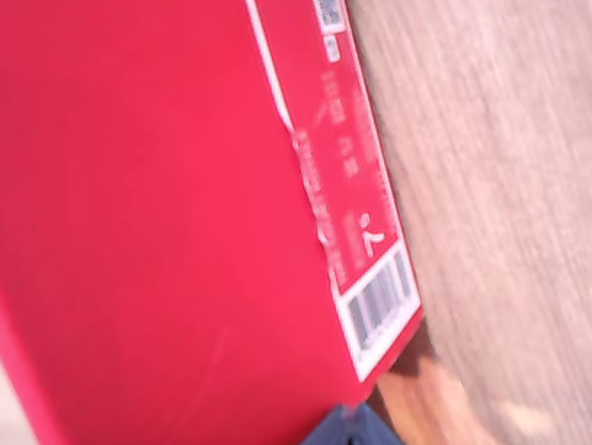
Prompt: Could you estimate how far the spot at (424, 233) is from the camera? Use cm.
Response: The distance from the camera to the spot at (424, 233) is 17.0 cm.

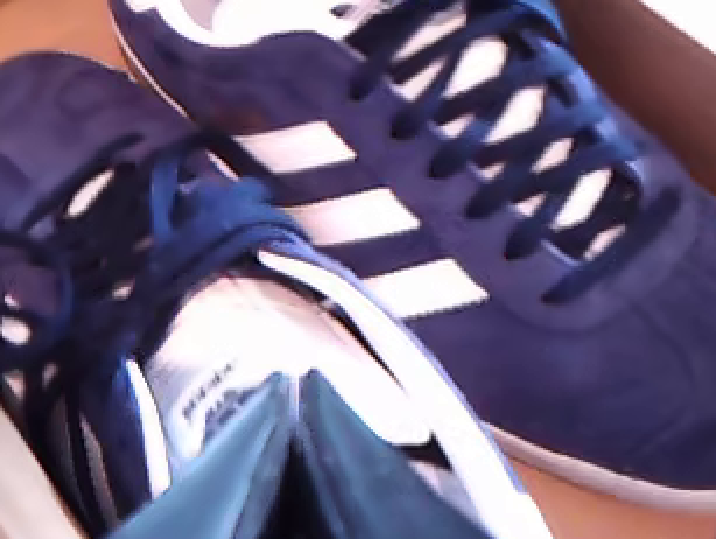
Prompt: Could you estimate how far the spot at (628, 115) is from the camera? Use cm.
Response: The distance from the camera to the spot at (628, 115) is 33.6 cm.

